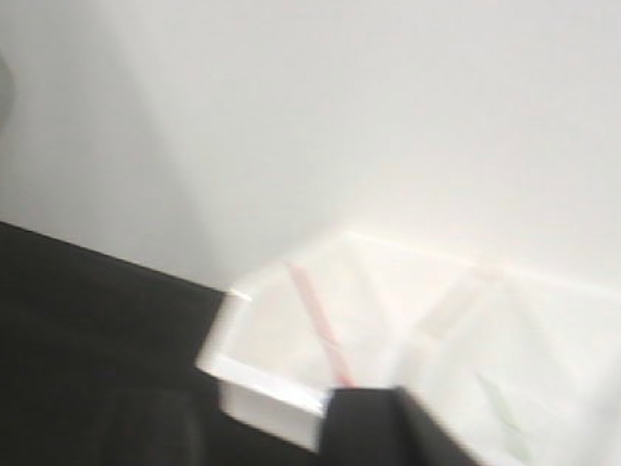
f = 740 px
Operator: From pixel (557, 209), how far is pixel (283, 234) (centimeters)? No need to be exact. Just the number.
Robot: 28
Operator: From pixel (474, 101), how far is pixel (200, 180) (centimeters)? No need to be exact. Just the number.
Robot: 33
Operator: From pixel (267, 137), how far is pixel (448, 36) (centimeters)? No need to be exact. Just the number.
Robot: 22
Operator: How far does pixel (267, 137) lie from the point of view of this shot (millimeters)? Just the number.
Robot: 777
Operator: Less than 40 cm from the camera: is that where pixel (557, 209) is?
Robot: No.
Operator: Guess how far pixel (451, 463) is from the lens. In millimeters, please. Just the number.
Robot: 109
